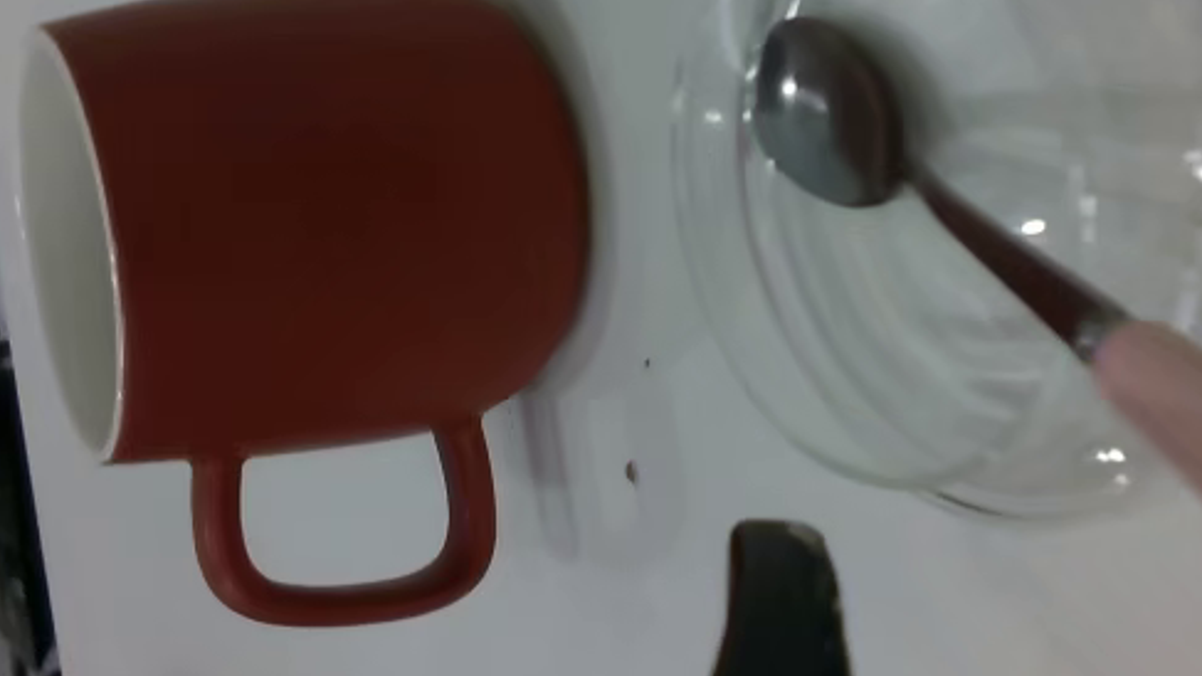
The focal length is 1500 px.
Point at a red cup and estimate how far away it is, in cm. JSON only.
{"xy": [304, 201], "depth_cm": 25.0}
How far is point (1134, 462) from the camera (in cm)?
18.4
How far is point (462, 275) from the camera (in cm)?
26.6
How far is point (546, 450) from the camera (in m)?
0.316
